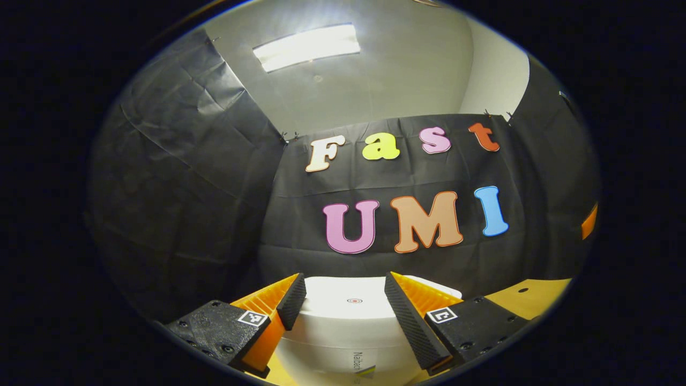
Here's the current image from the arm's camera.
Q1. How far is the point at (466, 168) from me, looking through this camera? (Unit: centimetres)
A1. About 71.8 centimetres.

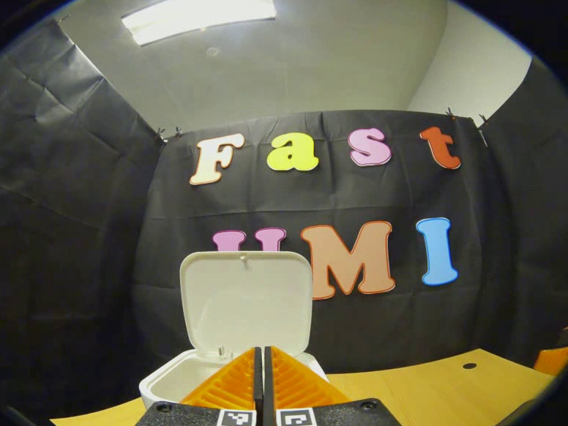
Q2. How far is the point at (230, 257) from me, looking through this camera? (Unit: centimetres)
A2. About 29.5 centimetres.

